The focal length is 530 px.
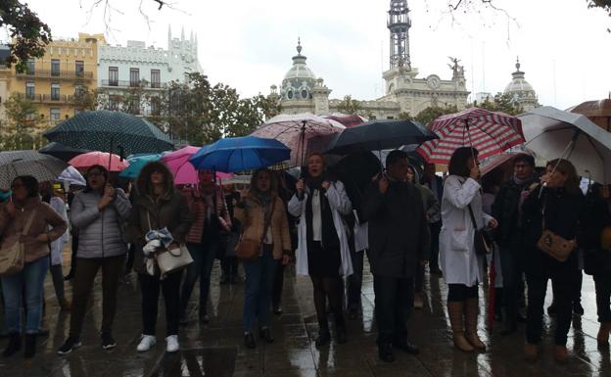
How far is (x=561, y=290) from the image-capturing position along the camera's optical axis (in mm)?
4625

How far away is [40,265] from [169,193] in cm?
151

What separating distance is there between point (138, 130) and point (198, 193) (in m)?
1.08

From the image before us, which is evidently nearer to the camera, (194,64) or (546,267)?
(546,267)

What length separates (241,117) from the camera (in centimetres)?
2872

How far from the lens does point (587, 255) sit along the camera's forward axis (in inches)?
191

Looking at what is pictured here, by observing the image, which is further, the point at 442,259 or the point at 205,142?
the point at 205,142

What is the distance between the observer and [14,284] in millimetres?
5246

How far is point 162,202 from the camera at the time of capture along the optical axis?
517cm

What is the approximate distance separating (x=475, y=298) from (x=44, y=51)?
276 inches

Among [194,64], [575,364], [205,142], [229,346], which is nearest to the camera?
[575,364]

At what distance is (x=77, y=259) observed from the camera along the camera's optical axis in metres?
5.20

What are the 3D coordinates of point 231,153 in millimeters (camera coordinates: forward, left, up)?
(6023, 837, 399)

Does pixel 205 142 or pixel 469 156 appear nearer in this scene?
pixel 469 156

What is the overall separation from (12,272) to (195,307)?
253 cm

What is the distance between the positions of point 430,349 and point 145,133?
363 centimetres

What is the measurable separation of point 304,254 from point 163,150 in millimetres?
2156

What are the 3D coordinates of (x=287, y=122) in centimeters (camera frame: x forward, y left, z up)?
(588, 20, 72)

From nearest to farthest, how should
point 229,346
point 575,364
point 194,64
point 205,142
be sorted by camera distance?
point 575,364 → point 229,346 → point 205,142 → point 194,64

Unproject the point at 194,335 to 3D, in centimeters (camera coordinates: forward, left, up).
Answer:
(576, 120, -159)

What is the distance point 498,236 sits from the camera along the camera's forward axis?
5340mm

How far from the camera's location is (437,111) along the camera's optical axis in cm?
4738

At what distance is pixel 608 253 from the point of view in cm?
480
